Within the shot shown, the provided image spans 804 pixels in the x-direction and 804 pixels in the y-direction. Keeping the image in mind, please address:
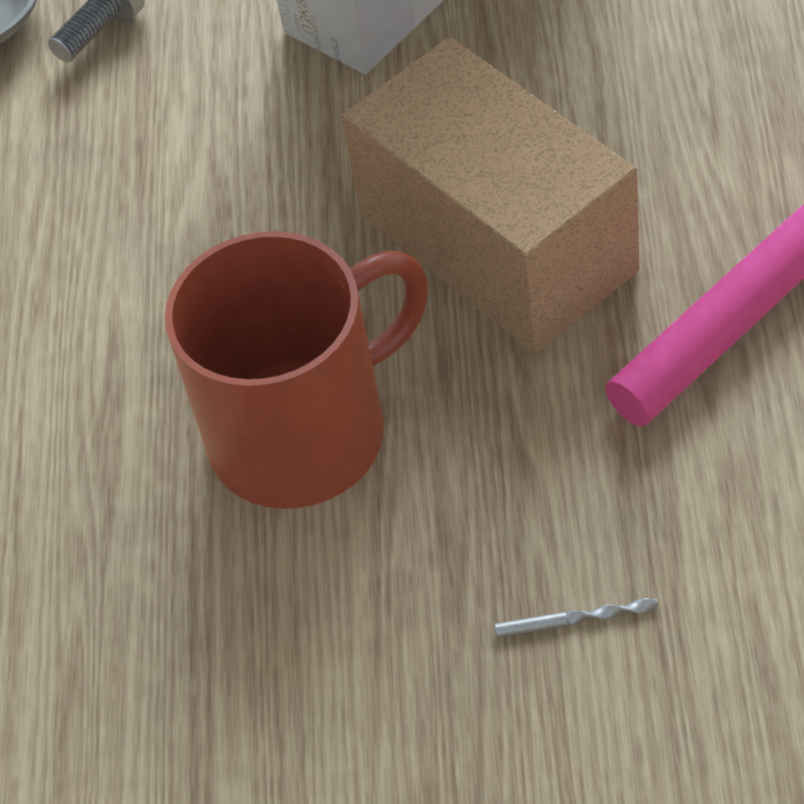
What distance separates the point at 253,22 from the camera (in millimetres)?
1080

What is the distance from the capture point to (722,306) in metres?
0.908

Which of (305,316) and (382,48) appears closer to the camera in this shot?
(305,316)

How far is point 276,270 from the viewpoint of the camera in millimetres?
890

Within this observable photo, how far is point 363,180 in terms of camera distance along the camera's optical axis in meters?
0.965

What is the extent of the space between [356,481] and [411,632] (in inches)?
3.14

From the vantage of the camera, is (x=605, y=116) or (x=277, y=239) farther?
(x=605, y=116)

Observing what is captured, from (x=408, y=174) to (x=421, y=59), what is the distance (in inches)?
2.54

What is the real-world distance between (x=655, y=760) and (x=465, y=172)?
0.269 meters

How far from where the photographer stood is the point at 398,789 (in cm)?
81.9

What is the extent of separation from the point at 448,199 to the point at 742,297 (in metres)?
0.137

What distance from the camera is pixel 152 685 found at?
85.8cm

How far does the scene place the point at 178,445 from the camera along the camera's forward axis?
36.53 inches

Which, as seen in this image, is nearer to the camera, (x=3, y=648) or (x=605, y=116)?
(x=3, y=648)

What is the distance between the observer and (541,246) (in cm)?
88.2

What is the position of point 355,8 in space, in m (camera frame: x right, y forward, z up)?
(-0.023, 1.012, 0.193)

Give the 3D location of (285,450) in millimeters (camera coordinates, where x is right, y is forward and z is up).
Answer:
(-49, 865, -20)

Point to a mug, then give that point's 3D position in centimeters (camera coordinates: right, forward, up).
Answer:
(276, 331), at (-5.6, 92.4, 3.1)
